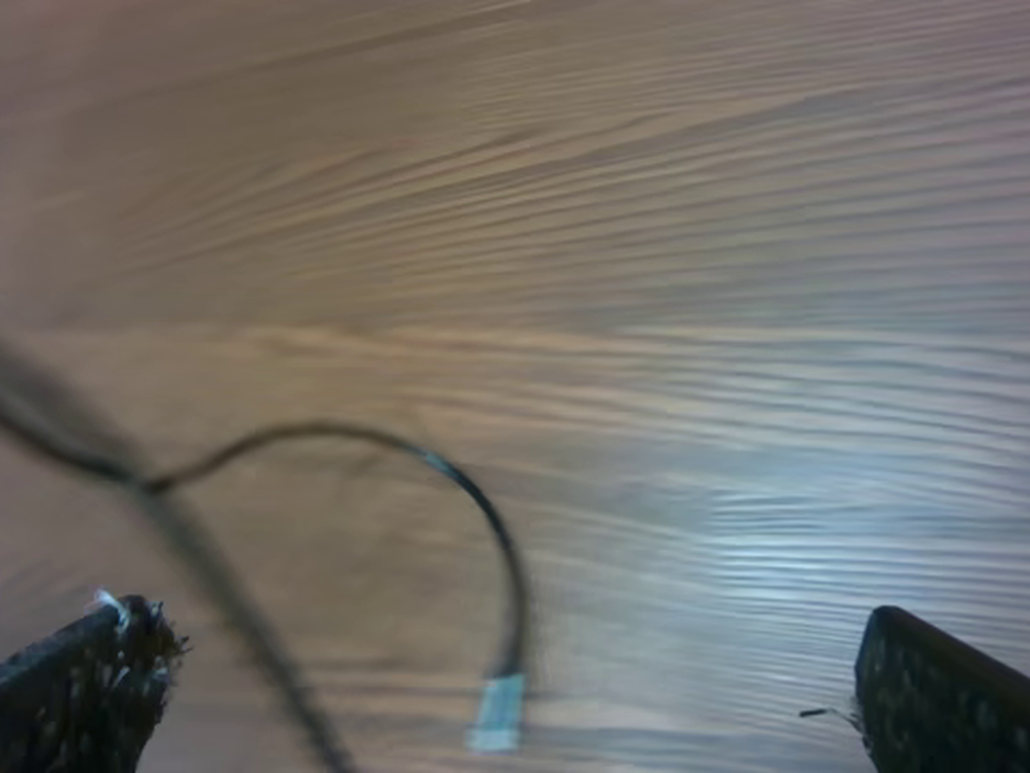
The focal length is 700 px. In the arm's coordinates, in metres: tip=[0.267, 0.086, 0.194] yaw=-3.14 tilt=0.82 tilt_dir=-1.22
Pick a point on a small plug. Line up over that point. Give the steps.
Small plug: pixel (494, 733)
Where the gripper would land: (702, 628)
Error right in the picture ~ -0.090 m
Error up in the picture ~ -0.044 m
Picture right, in the arm's axes = (cos(yaw), sin(yaw)) = (cos(-3.14), sin(-3.14)) = (-1.000, -0.002)
Picture up, in the arm's axes = (-sin(yaw), cos(yaw)) = (0.002, -1.000)
Move = error right * picture right + error up * picture up = -0.090 * (-1.000, -0.002) + (-0.044) * (0.002, -1.000) = (0.090, 0.044) m
Goal = tip + move = (0.267, 0.086) + (0.090, 0.044) = (0.357, 0.130) m
Distance to move = sqrt(0.090**2 + 0.044**2) = 0.100 m
Lined up before the move (within 0.02 m)? 0.100 >= 0.02, so no
